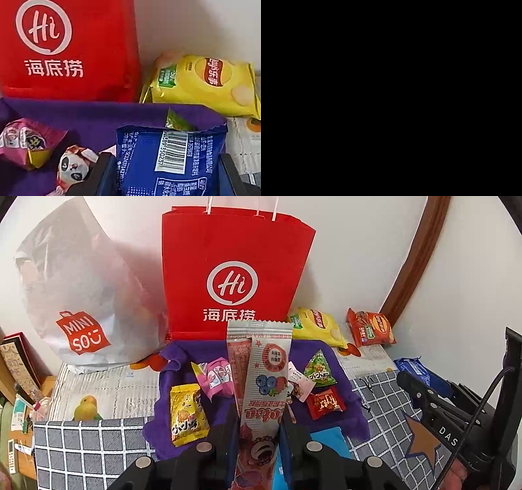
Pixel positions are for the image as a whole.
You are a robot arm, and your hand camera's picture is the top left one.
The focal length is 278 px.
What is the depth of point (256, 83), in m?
0.50
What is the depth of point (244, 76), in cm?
43.9
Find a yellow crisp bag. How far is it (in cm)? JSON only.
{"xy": [205, 83], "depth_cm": 42.0}
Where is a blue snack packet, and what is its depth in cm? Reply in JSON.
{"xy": [171, 184], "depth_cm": 10.2}
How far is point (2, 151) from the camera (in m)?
0.28
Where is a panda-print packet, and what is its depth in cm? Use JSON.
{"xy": [75, 166], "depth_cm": 27.2}
